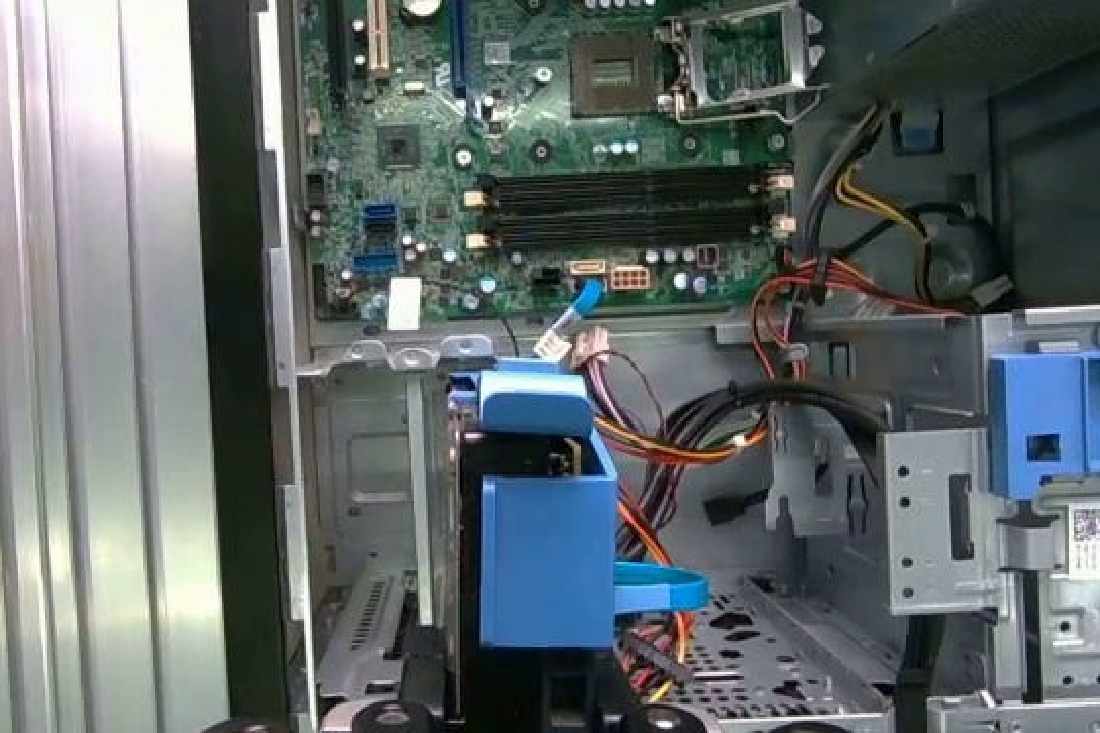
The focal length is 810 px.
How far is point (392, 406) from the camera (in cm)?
42.6
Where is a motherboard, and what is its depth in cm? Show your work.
Position in the image: (557, 47)
Opposite edges: (304, 88), (801, 73)
Span in pixels = √((801 - 304)² + (88 - 73)²) = 497 px
Actual span ≈ 24.4 cm
Distance from the camera = focal length × actual span / span in pixels = 810 × 24.4 / 497 = 39.8 cm
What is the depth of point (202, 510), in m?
0.434
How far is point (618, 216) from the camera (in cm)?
40.4
